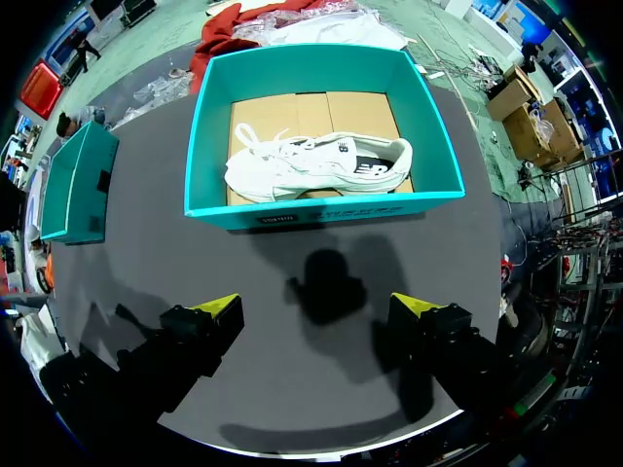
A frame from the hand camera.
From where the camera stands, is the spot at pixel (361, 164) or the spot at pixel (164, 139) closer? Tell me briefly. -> The spot at pixel (361, 164).
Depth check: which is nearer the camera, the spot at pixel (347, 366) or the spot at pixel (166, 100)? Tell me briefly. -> The spot at pixel (347, 366).
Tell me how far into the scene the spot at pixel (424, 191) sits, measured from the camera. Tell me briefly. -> Estimated at 32.8 cm.
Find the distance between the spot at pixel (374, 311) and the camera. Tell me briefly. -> 34.0 cm or so.
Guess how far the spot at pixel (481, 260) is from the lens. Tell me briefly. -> It's about 36.1 cm away.
